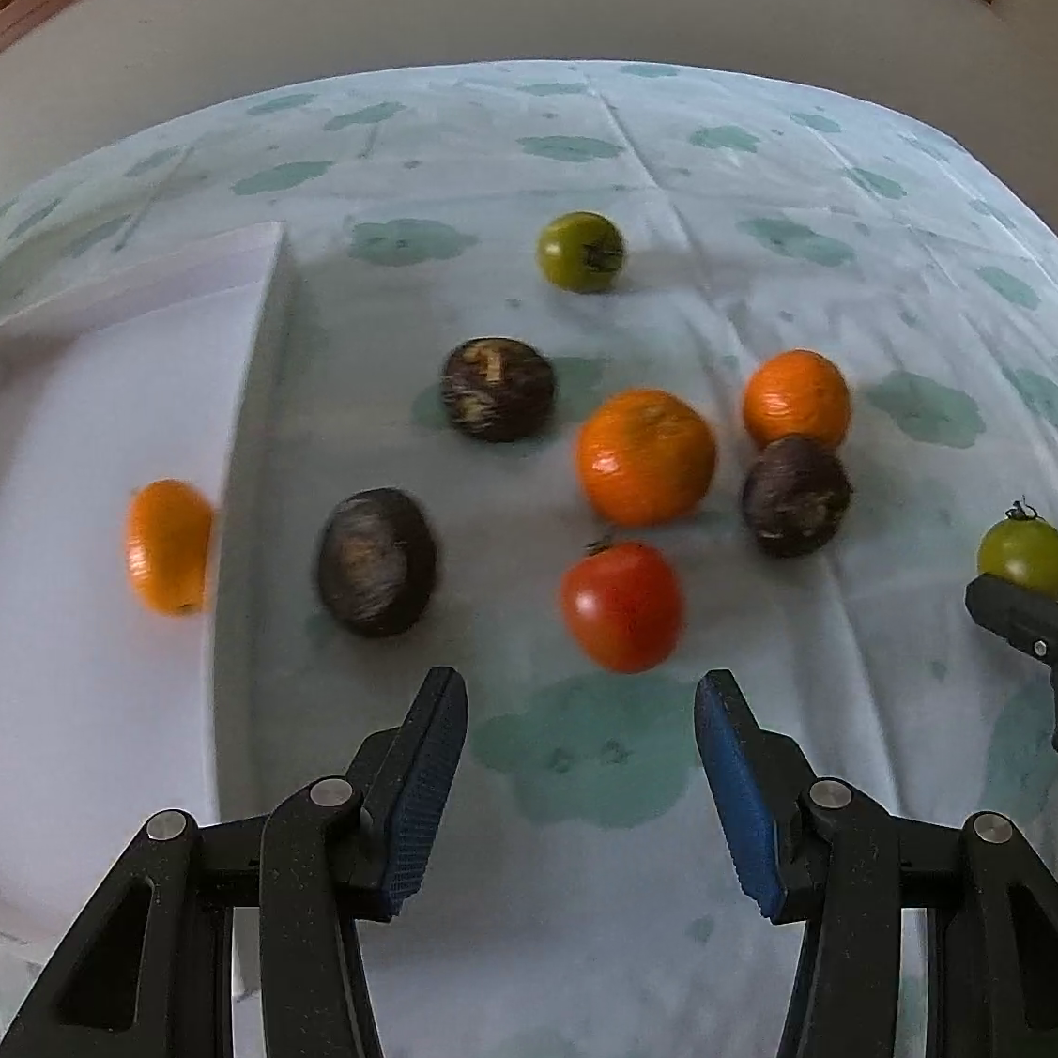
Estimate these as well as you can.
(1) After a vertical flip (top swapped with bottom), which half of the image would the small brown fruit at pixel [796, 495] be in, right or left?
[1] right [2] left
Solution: 1
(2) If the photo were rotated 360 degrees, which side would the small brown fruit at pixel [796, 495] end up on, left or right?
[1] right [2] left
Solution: 1
